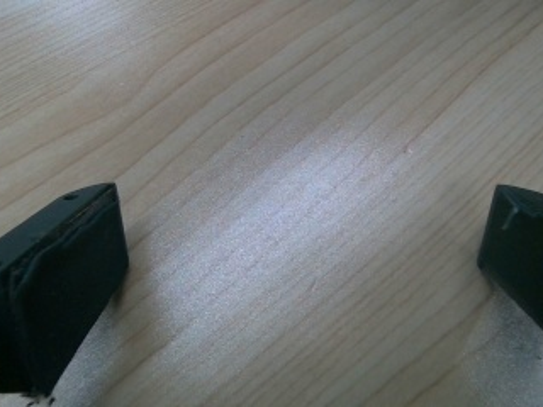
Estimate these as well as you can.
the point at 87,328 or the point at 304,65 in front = the point at 87,328
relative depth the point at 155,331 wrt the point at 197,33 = -1.5 inches
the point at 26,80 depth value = 4.8 inches
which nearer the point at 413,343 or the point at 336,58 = the point at 413,343
